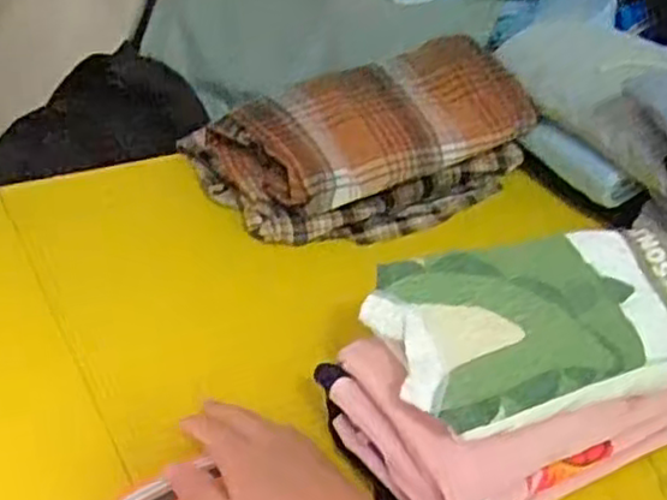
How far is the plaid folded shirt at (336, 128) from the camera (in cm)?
78.0
